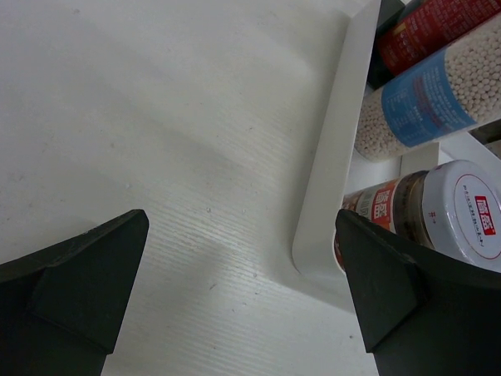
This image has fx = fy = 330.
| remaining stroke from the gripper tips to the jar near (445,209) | 0.5 cm |
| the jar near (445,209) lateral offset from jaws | right 9.8 cm |
